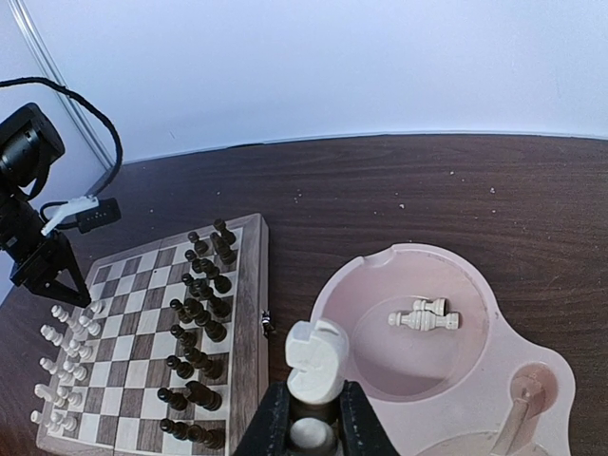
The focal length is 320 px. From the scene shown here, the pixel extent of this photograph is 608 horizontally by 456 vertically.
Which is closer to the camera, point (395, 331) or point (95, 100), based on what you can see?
point (395, 331)

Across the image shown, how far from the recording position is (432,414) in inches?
6.24

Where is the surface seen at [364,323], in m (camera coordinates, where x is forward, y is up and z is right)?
(0.264, -0.084, 0.047)

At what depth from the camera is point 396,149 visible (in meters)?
0.44

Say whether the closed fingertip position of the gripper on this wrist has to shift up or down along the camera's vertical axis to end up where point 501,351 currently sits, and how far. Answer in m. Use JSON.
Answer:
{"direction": "down", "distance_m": 0.026}

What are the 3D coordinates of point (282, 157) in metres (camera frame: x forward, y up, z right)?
(0.512, 0.110, -0.042)

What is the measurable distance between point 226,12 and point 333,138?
0.916ft

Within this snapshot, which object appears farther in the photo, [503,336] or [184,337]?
[184,337]

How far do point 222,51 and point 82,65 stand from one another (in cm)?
42.2

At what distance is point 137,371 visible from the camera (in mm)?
262

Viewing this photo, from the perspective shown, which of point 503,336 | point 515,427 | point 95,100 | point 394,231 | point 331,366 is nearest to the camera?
point 331,366

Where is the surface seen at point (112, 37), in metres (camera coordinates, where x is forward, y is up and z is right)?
(0.510, 0.394, -0.412)

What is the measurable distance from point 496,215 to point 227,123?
1.639 feet

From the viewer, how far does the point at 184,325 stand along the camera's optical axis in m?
0.29

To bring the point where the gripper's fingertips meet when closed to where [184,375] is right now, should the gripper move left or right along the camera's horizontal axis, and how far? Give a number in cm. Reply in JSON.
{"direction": "left", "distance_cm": 10.9}

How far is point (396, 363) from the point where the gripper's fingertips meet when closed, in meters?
0.17

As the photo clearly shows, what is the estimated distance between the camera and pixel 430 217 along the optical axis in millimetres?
337

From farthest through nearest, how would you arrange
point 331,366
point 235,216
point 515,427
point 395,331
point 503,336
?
1. point 235,216
2. point 395,331
3. point 503,336
4. point 515,427
5. point 331,366

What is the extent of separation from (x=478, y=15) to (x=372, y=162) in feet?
0.86

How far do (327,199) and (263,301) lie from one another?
0.16m

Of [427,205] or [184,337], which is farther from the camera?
[427,205]

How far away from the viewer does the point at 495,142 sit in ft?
1.30

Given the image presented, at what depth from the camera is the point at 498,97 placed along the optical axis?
39.7 centimetres

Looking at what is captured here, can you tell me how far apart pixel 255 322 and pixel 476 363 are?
18.5cm

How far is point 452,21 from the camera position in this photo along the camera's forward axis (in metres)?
0.35

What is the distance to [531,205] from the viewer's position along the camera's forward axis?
30.3 cm

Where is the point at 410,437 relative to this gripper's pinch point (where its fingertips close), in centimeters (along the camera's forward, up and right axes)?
(6.0, -6.8, 5.8)
